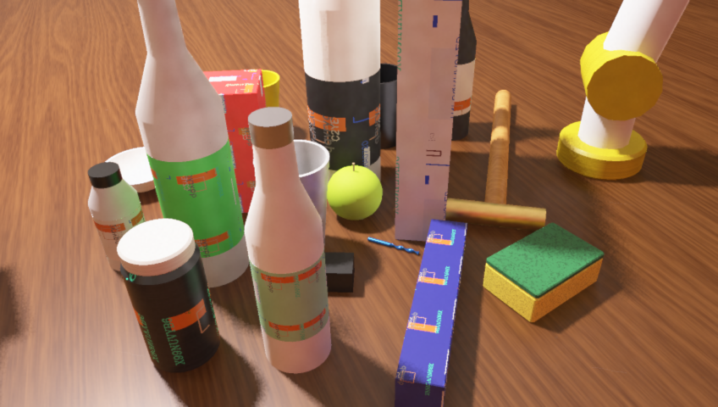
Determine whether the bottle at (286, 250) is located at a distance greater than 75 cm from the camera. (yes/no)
no

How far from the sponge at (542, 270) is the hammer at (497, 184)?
17.1 cm

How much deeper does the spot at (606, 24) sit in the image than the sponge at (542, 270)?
70.5 cm

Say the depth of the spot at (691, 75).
100.8 cm

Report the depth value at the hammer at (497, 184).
69.1 cm

